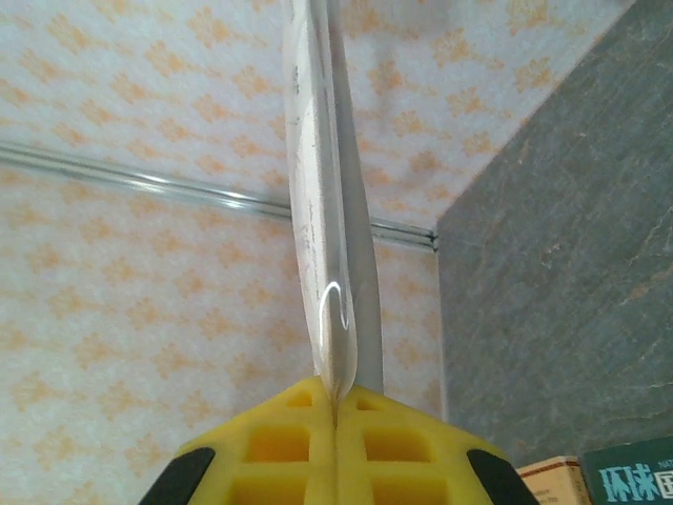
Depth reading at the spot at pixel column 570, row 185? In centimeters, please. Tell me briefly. That's 49.5 cm.
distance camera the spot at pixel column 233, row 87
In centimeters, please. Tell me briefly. Somewhere near 61.1 cm.
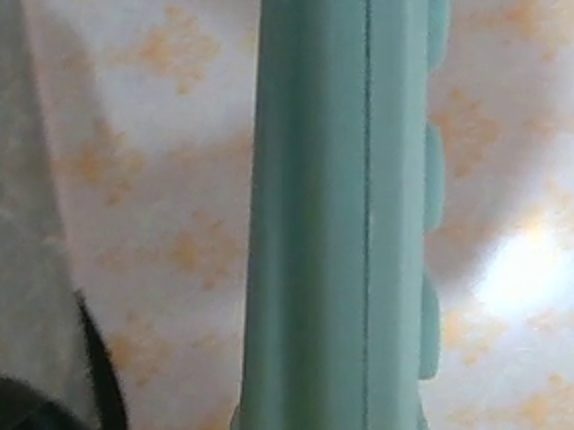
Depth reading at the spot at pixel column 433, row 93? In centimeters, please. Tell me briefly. That's 52.9 cm.
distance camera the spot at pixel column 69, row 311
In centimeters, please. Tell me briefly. Somewhere near 56.1 cm.
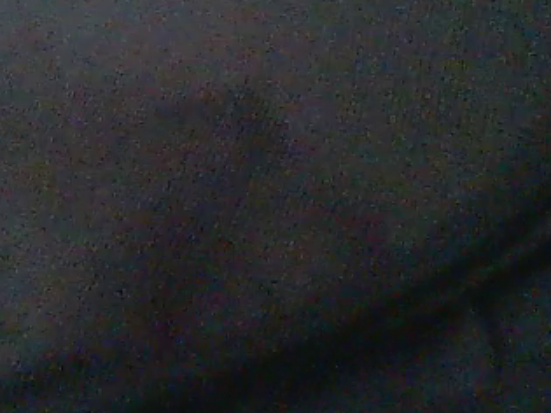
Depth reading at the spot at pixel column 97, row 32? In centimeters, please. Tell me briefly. That's 17.1 cm.
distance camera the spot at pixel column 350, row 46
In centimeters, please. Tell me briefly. Somewhere near 14.7 cm.
